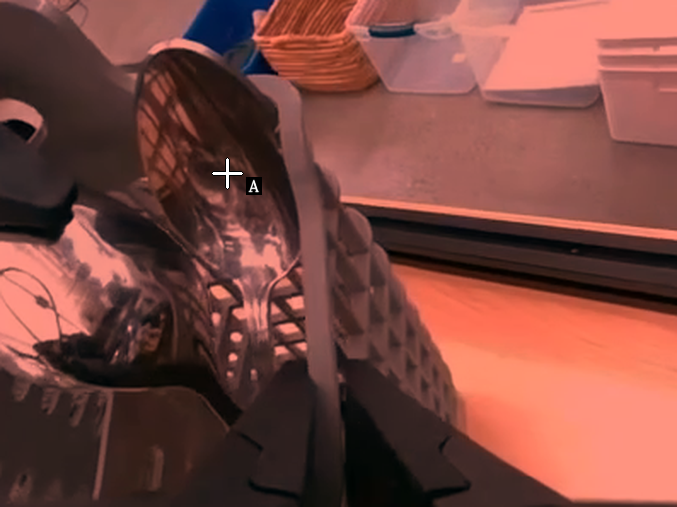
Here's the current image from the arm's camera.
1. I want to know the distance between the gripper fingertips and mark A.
0.060 m.
